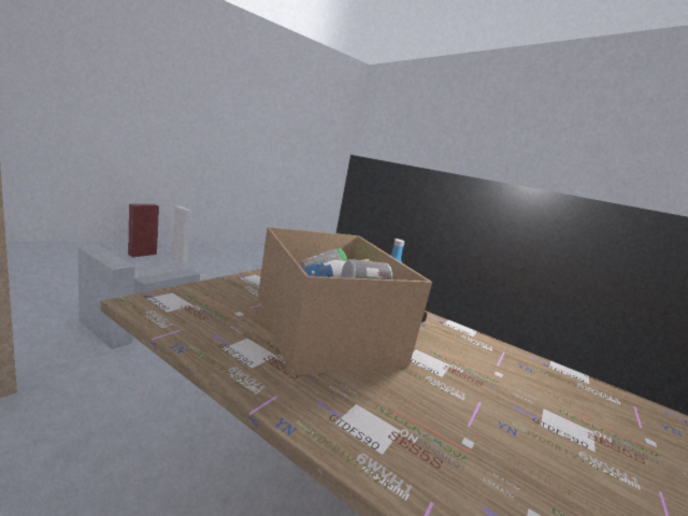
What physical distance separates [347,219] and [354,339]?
960mm

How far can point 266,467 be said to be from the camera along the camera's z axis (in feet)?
4.607

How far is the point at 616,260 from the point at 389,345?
0.849 metres

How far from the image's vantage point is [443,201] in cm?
139.5

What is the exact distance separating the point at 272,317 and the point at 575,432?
0.715m

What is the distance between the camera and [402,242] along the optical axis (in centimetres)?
112.8

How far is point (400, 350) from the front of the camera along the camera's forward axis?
2.705ft

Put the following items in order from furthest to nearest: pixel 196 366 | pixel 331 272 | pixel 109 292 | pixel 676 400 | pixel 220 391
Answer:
pixel 109 292
pixel 676 400
pixel 331 272
pixel 196 366
pixel 220 391

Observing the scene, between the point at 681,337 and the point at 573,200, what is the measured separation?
1.676 feet

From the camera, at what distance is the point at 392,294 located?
0.761m

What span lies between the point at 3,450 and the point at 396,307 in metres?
1.549

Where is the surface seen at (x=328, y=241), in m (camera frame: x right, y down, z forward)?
(-0.049, -0.052, 1.099)

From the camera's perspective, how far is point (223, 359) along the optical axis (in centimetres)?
73.7

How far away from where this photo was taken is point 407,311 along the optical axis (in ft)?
2.604

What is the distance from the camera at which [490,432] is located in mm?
675

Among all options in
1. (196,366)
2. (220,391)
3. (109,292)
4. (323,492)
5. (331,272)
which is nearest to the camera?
(220,391)

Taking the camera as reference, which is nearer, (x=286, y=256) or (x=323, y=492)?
(x=286, y=256)

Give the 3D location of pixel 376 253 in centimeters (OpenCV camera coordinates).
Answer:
(9.5, -1.4, 101.7)

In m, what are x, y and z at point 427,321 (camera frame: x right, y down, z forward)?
(0.269, 0.207, 1.130)

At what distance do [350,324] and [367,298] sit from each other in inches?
2.57

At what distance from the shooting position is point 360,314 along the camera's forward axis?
74.6 cm

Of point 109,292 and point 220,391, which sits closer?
point 220,391

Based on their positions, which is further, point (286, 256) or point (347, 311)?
point (286, 256)
